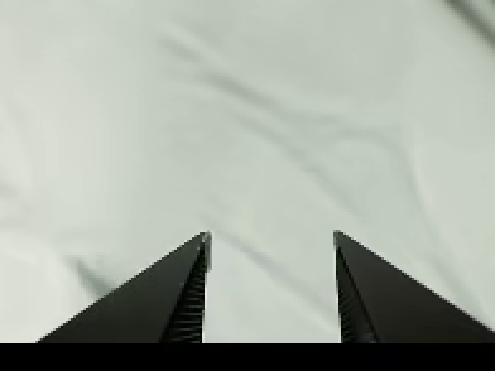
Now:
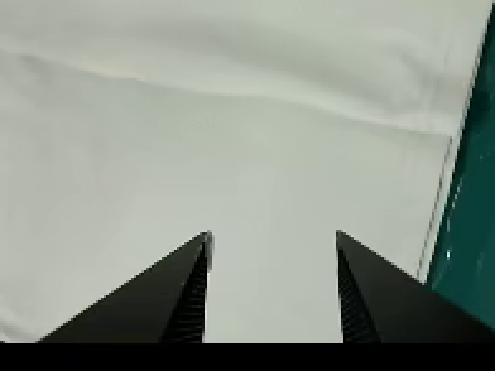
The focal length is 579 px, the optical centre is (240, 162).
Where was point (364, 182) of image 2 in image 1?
out of view
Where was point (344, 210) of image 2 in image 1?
out of view
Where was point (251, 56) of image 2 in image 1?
[490, 288]
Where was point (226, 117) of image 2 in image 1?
hidden
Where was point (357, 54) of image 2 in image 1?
out of view
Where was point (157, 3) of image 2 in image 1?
[407, 193]
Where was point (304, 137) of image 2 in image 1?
out of view
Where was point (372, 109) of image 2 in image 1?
out of view
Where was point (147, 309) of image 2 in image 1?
on the gripper
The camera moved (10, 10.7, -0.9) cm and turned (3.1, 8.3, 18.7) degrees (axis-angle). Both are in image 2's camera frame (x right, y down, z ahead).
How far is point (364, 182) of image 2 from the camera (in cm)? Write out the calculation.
Match in image 1: out of view, so can't triangulate
Depth by eye: about 33.4 cm
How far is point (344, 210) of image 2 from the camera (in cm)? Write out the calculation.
Match in image 1: out of view, so can't triangulate
Depth by eye: about 34.1 cm
